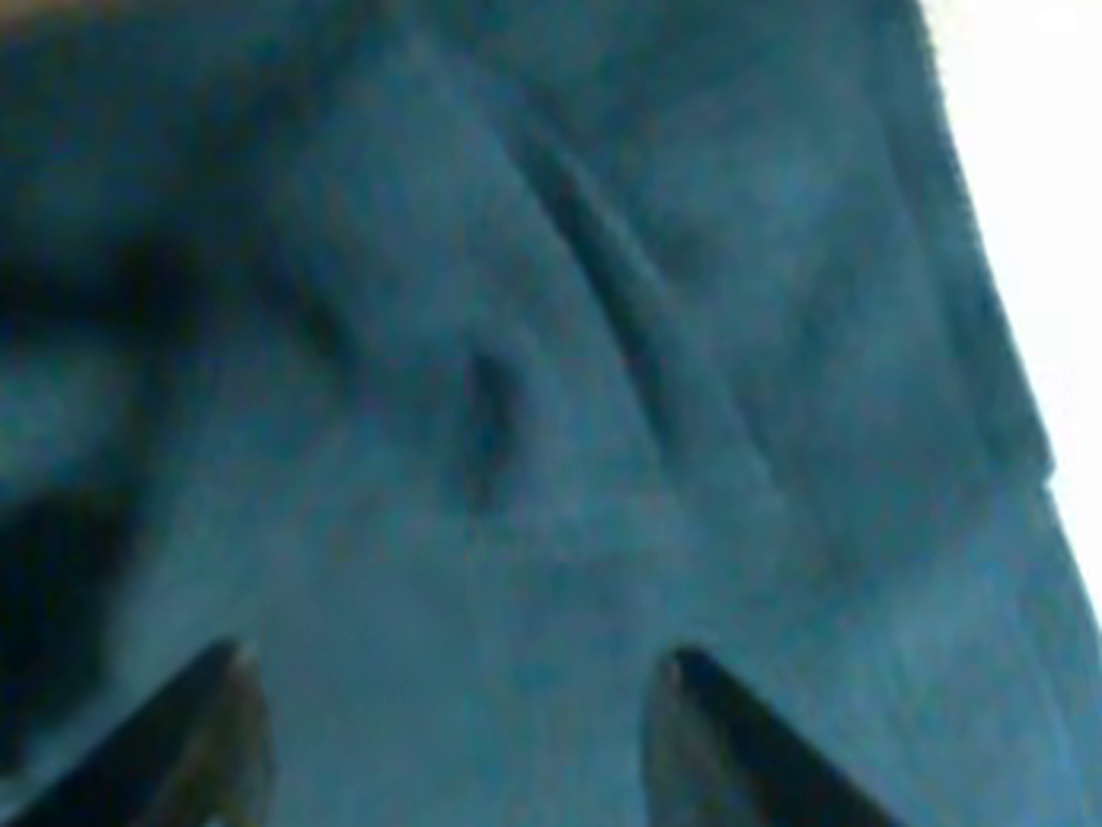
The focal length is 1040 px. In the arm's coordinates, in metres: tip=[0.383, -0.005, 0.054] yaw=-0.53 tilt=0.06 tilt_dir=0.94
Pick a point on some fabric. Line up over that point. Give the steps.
Fabric: at (375, 314)
Where the gripper would land: (453, 403)
Offset right in the image ≈ -0.011 m
Offset up in the image ≈ 0.015 m
Image right, in the arm's axes = (cos(yaw), sin(yaw)) = (cos(-0.53), sin(-0.53)) = (0.863, -0.506)
Image up, in the arm's axes = (-sin(yaw), cos(yaw)) = (0.506, 0.863)
Move = offset right × image right + offset up × image up = -0.011 × (0.863, -0.506) + 0.015 × (0.506, 0.863) = (-0.002, 0.019) m
New position = tip + move = (0.383, -0.005) + (-0.002, 0.019) = (0.381, 0.014) m
Distance to move = √((-0.002)² + 0.019²) = 0.019 m
Already lined up (within 0.02 m)? 0.019 < 0.02, so yes
